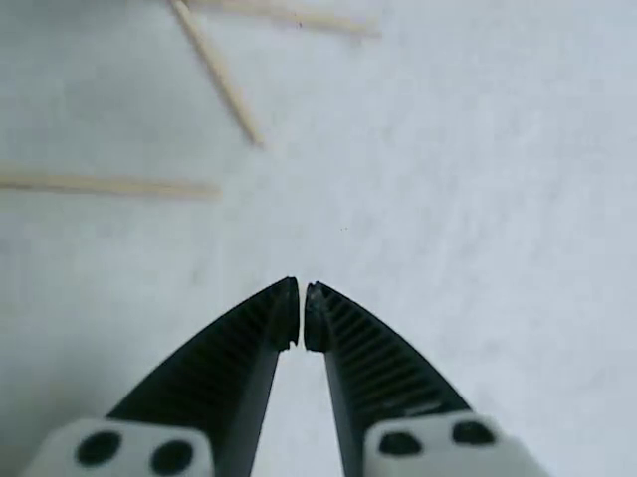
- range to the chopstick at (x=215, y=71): 21.8 centimetres
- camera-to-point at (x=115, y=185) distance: 21.6 centimetres
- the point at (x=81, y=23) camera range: 21.2 centimetres
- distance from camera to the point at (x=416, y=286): 23.2 centimetres
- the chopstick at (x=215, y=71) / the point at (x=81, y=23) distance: 6.6 centimetres
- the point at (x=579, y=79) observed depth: 23.6 centimetres
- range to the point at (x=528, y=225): 23.6 centimetres
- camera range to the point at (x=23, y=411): 21.5 centimetres
